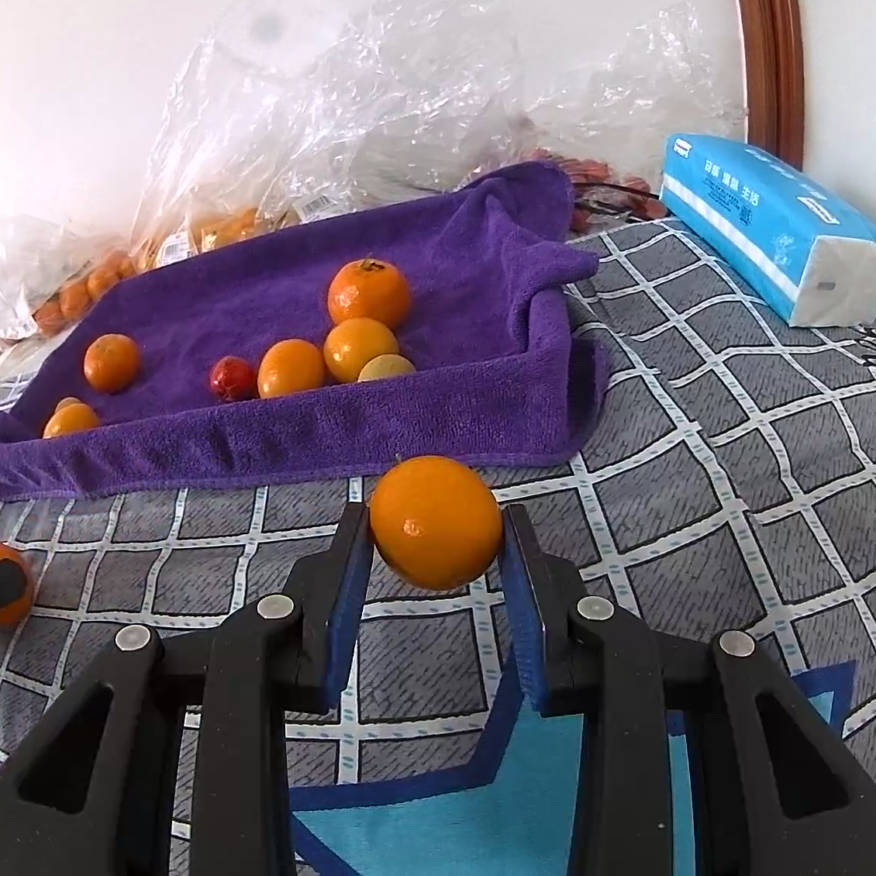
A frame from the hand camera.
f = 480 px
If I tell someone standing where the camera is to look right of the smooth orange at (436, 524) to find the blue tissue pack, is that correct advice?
Yes.
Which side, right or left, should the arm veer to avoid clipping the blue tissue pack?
Left.
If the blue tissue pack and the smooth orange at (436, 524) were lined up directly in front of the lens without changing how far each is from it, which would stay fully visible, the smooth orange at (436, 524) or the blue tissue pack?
The smooth orange.
